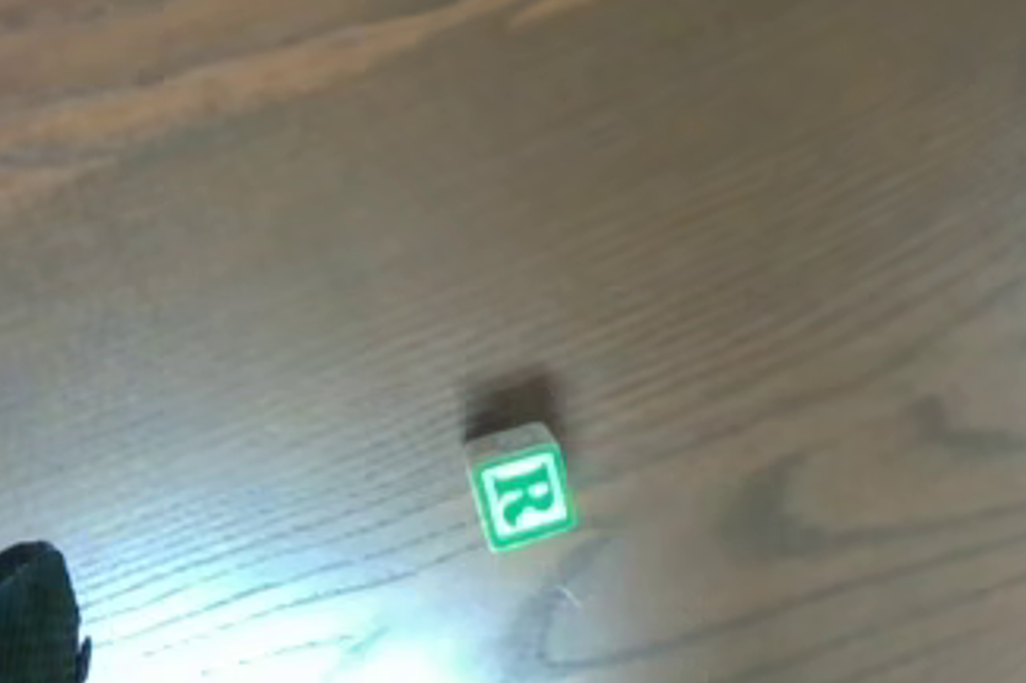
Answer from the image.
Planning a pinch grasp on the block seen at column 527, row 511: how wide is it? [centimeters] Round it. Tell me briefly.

I'd estimate 3 cm.

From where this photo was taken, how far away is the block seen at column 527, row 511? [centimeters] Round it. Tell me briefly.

Estimated at 33 cm.

